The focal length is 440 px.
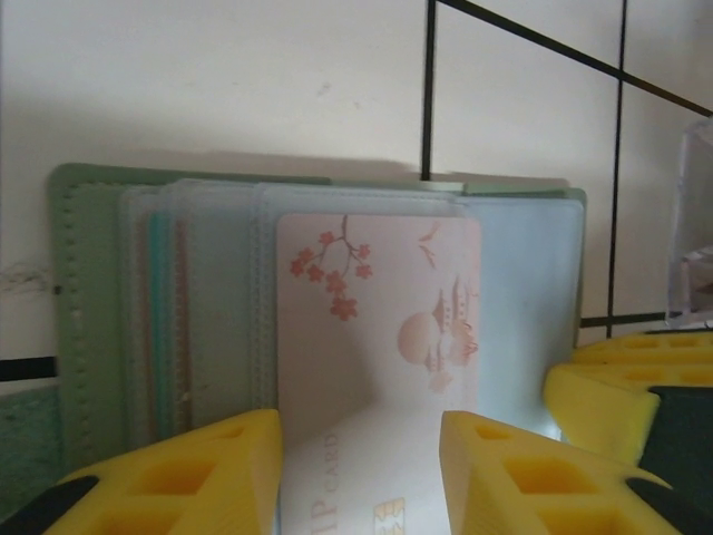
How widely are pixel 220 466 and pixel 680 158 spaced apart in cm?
23.5

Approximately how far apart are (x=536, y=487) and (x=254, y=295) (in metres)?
0.06

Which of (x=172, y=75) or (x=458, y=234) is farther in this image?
(x=458, y=234)

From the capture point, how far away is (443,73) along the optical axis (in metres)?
0.13

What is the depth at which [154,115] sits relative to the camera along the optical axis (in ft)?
0.30

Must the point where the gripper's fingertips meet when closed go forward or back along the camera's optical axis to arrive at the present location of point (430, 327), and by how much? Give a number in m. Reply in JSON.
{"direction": "forward", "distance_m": 0.018}

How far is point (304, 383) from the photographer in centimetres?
9.7

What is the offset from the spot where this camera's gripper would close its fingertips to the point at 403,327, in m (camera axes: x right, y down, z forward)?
(0.011, -0.020, 0.014)

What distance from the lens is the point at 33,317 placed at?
8.1 centimetres

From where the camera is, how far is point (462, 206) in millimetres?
120

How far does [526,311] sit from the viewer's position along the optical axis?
14.1cm

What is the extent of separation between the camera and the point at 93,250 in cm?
8.6

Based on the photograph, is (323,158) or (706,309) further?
(706,309)

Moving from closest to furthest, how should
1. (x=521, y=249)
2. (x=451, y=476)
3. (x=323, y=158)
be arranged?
(x=451, y=476) < (x=323, y=158) < (x=521, y=249)

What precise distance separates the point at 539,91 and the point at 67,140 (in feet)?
0.47

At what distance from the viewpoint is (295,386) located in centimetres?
9.7

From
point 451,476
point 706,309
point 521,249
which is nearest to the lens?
point 451,476

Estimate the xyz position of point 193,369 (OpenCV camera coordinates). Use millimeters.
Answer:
(-32, 20, 88)

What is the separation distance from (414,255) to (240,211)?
4.3 cm

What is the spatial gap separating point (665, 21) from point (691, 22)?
0.078ft

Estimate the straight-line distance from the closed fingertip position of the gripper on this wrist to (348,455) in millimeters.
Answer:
14

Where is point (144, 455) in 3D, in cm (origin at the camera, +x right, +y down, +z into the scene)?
(-3.4, 3.0, 7.1)

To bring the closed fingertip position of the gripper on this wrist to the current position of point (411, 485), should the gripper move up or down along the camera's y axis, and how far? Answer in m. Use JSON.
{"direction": "down", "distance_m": 0.022}

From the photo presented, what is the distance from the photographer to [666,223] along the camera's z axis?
0.20m

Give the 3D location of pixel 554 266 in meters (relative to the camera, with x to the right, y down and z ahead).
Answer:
(0.068, -0.001, 0.149)

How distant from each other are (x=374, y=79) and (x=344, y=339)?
0.07m

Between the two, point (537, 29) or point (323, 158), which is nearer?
point (323, 158)
